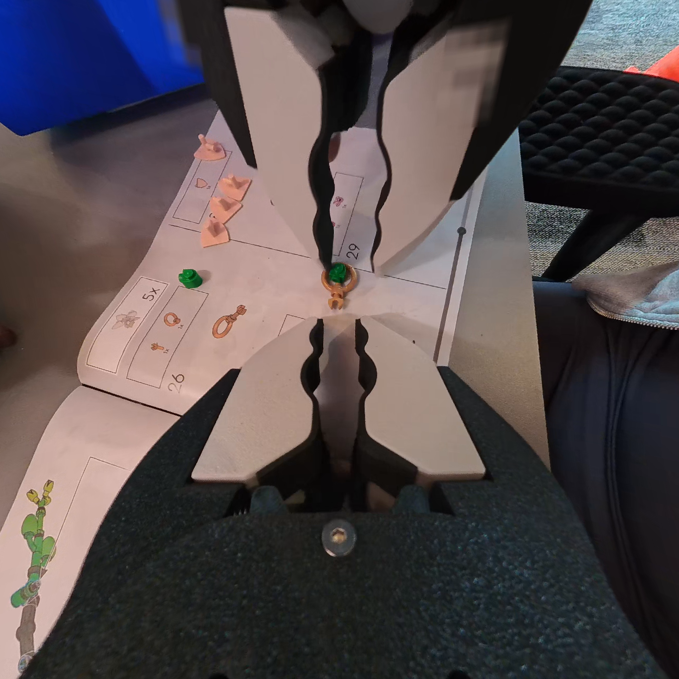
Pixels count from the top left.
Q: How far is the spot at pixel <209, 471> to the spot at pixel <165, 350>, in millimeters?
A: 105 millimetres
Q: Okay, the spot at pixel <226, 106> versus the spot at pixel <18, 332>: which one's closer to the camera?
A: The spot at pixel <226, 106>
Q: Which is farther from the spot the photo was taken from, the spot at pixel <281, 163> or the spot at pixel <243, 509>?
A: The spot at pixel <281, 163>
Q: How far do you reckon the spot at pixel <281, 163> is from the spot at pixel <226, 106>, in millimeters?
A: 22 millimetres
